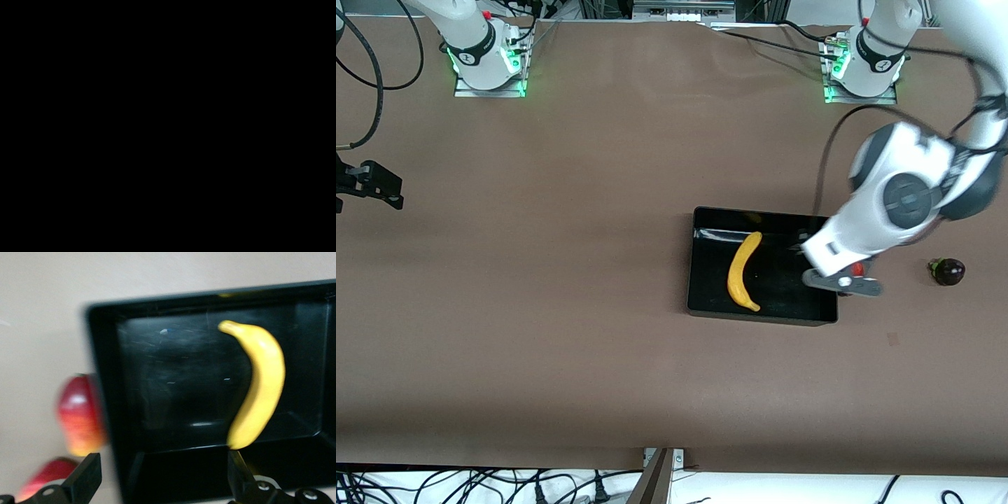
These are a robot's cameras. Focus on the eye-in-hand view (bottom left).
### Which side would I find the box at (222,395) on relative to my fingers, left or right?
right

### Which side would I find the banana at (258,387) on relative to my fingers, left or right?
right

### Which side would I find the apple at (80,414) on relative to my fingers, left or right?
left

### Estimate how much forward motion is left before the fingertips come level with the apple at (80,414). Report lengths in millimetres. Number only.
111

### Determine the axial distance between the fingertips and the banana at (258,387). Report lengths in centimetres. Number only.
13.8

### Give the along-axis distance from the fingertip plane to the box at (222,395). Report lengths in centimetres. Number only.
17.2

